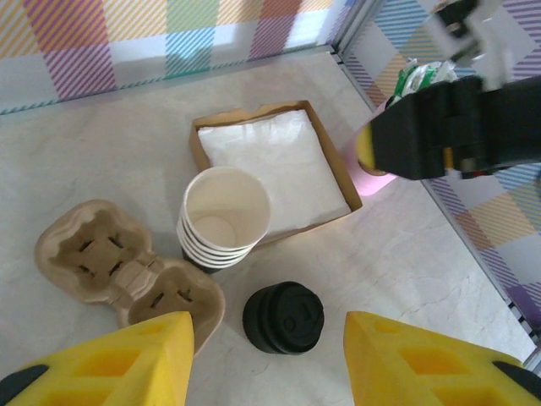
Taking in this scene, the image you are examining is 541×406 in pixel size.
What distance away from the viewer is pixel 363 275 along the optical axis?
0.540m

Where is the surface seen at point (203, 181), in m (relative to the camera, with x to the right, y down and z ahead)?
(-0.064, -0.023, 0.341)

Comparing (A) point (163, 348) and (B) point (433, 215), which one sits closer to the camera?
(A) point (163, 348)

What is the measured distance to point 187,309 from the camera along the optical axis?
16.36 inches

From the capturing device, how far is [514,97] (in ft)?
0.680

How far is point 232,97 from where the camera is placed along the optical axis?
60.5cm

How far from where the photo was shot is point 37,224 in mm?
428

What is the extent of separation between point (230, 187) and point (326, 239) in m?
0.240

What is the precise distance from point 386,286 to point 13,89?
634mm

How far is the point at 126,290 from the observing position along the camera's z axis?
0.366 metres

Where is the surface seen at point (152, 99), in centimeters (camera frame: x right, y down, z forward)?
(-18.9, -17.5, 55.4)

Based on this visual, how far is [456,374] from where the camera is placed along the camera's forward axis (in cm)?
6.0

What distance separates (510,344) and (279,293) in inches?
18.07

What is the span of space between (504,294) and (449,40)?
597 millimetres

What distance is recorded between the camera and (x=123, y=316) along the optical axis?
1.173ft

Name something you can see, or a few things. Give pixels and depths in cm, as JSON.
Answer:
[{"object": "napkin box", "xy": [274, 161], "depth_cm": 54.1}, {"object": "carrier", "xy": [118, 266], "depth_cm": 40.7}]

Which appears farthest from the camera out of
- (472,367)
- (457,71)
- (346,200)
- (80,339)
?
(457,71)

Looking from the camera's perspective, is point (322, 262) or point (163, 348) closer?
point (163, 348)
